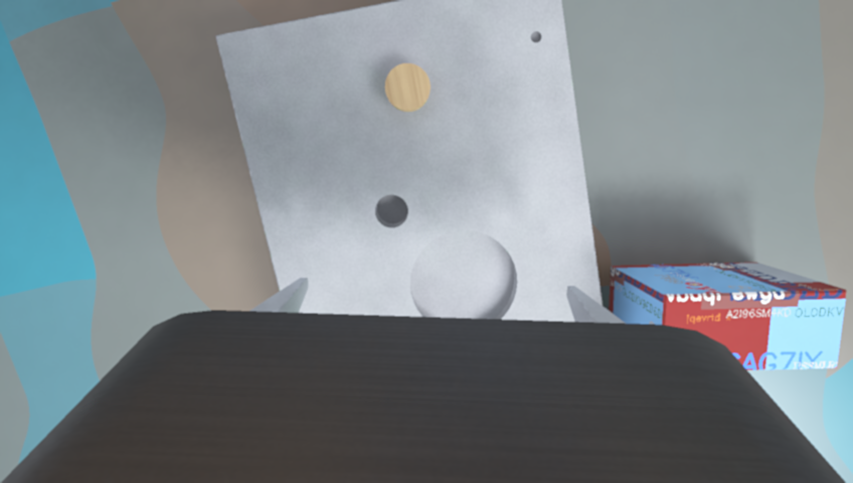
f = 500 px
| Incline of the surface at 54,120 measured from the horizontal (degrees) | 0 |
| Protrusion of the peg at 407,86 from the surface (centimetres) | 0.7 |
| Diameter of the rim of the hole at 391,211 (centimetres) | 1.3 |
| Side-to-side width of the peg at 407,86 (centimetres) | 1.7 |
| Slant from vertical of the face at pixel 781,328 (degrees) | 90 |
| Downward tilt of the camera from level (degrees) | 80 |
